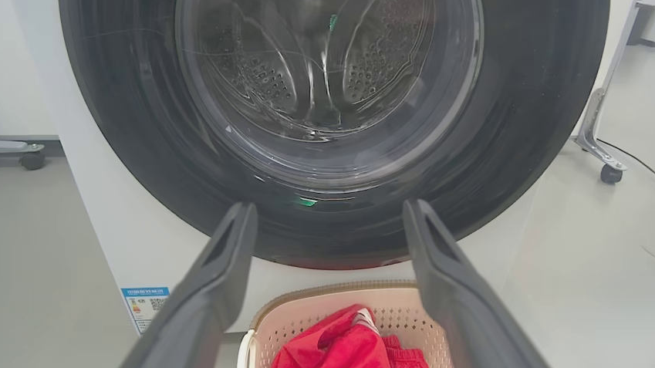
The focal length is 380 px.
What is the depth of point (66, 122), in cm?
39.5
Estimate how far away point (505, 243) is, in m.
0.52
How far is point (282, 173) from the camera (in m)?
0.44
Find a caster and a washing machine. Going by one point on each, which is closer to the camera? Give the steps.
Caster: pixel (610, 174), depth ≈ 102.5 cm
Washing machine: pixel (315, 38), depth ≈ 41.0 cm
Comparison: 41.0 < 102.5
Answer: washing machine
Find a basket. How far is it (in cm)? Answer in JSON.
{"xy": [291, 313], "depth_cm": 48.7}
